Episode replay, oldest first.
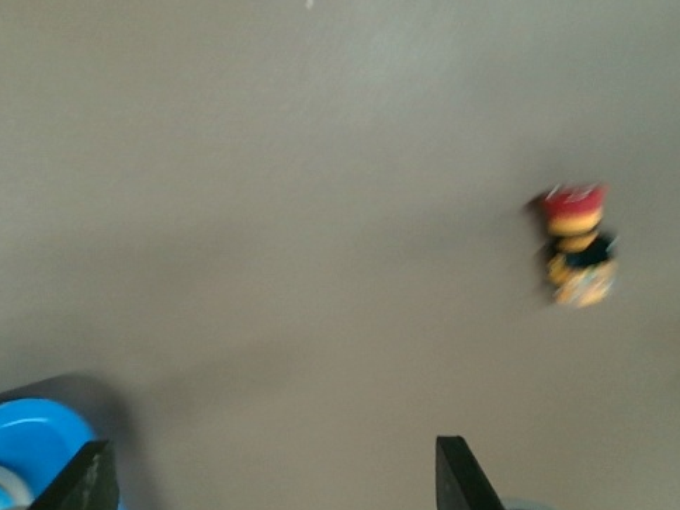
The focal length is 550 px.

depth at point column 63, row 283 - 33cm.
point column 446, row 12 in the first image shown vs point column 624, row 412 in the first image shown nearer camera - Point column 446, row 12 in the first image shown.
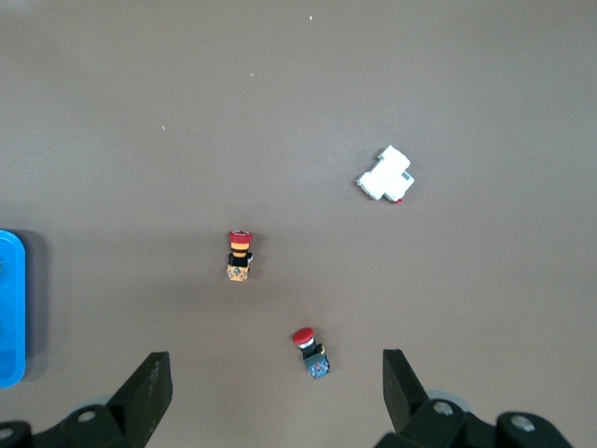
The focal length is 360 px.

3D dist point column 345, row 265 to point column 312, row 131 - 23cm.
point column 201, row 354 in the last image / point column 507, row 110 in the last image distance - 65cm.
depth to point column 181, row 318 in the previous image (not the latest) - 35cm.
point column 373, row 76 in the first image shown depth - 35cm.
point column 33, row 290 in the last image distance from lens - 61cm.
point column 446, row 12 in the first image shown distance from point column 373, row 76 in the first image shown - 6cm.
